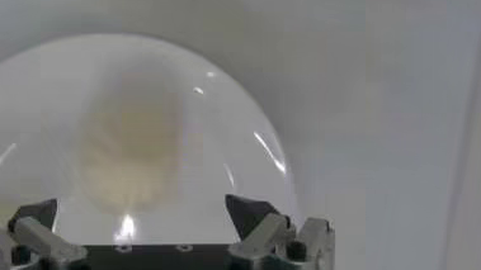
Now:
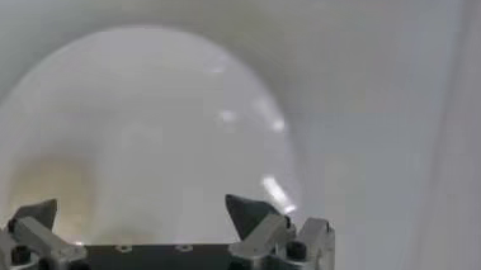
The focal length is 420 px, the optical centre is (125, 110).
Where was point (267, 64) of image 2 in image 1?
[259, 76]
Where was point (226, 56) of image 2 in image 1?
[210, 68]
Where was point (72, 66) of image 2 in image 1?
[16, 84]
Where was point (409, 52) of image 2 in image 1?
[424, 60]
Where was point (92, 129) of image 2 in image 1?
[43, 162]
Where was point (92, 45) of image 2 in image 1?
[39, 57]
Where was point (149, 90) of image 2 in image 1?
[115, 112]
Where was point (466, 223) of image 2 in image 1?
out of view
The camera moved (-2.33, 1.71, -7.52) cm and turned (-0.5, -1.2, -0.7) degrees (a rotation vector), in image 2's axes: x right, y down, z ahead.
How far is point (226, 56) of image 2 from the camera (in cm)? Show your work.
In image 1: (210, 68)
Lens distortion: small
With the camera's turn undone = (210, 68) rotated by (0.5, 1.2, 0.7) degrees = (220, 65)
Shift in y = 65 - 56 = 9 px, too small to triangulate
Estimated depth: about 39.0 cm
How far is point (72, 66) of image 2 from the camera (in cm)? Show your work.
In image 1: (16, 84)
Lens distortion: small
With the camera's turn undone = (16, 84) rotated by (0.5, 1.2, 0.7) degrees = (26, 79)
Shift in x = 26 - 72 = -46 px
Pixels from centre = 26 - 125 = -99 px
Depth = (focal length * move right - pixels from centre * move ahead) / shift = (420 * (-2.33) - (-99) * (-7.52)) / (-46) = (-978.6 - 744.48) / (-46) = -1723.08 / (-46) = 37.5 cm
